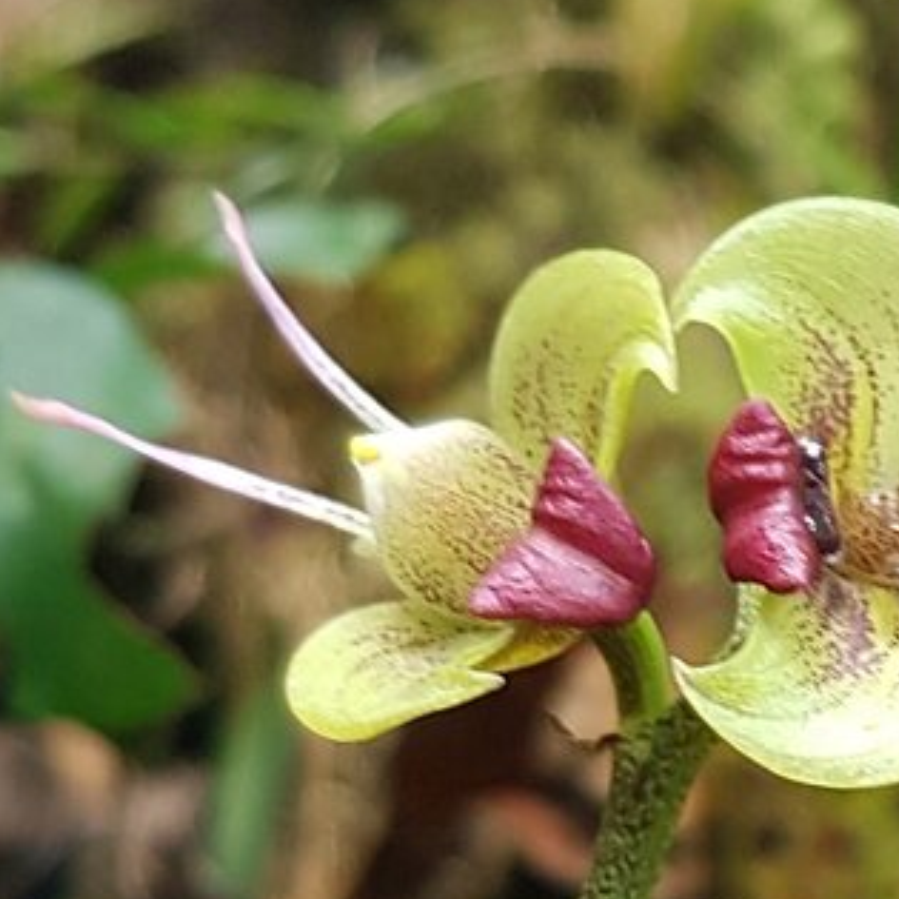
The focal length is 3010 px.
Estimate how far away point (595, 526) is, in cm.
9.0
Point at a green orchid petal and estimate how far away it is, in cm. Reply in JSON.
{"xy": [869, 680], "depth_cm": 9.0}
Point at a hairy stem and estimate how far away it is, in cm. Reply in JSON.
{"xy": [617, 860], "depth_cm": 9.1}
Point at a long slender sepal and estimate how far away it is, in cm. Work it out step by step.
Position in the image: (204, 466)
Endpoints: (12, 398), (372, 529)
Size in pixels = sqrt((372 - 12)^2 + (529 - 398)^2) = 383 px
Real size ≈ 1.2 cm
Distance from the camera = focal length * real size / size in pixels = 3010 * 1.2 / 383 = 9.4 cm
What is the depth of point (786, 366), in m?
0.096
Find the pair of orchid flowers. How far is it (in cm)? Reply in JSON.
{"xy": [794, 483], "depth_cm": 9.3}
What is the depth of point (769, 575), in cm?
9.0
